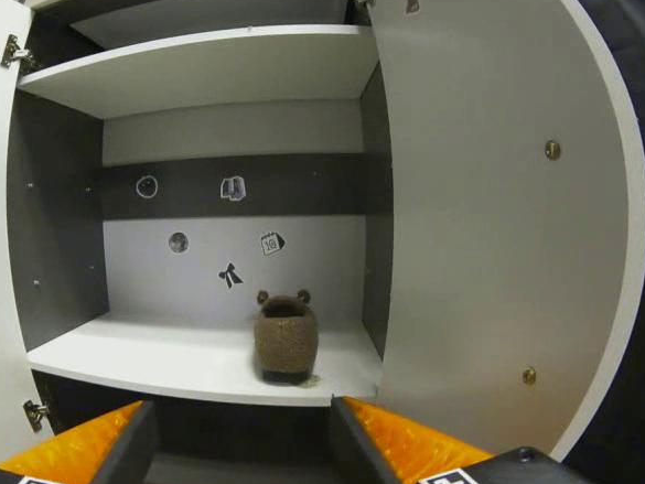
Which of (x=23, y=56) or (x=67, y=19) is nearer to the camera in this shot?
(x=23, y=56)

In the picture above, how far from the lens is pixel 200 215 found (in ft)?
1.938

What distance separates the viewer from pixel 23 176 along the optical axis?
341 mm

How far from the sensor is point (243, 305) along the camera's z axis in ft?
2.008

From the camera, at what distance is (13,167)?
317 mm

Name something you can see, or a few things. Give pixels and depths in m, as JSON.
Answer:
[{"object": "shoe cabinet", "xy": [207, 70], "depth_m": 0.414}]

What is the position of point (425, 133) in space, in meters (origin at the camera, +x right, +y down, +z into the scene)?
(0.082, -0.092, 0.251)

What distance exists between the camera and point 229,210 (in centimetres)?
59.5

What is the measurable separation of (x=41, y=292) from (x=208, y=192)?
1.128 feet

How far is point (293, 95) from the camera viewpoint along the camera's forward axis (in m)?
0.560

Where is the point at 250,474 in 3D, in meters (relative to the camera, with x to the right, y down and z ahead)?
(-0.076, 0.367, 0.380)

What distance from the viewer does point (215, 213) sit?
593 mm

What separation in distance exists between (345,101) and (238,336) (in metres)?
0.495

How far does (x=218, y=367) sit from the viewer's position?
399 mm

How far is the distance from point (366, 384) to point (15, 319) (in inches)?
17.73

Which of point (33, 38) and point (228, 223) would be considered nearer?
point (33, 38)

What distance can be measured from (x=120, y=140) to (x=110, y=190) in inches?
4.45
